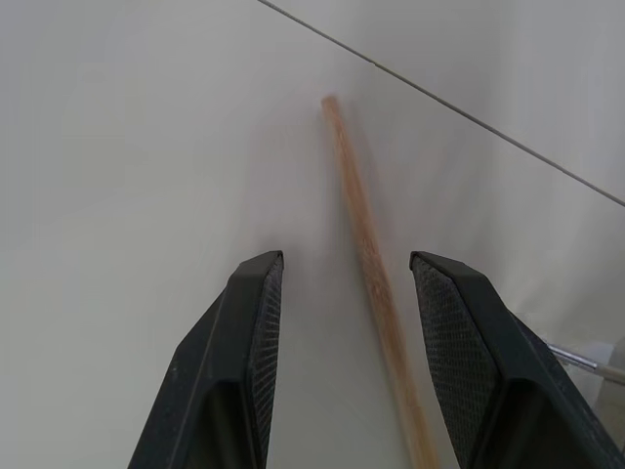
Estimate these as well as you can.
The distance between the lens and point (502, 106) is 128 millimeters.
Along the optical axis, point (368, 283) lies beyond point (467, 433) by 42 millimeters.
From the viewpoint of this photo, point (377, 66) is 121 millimeters away.
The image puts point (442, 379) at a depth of 79 millimeters.
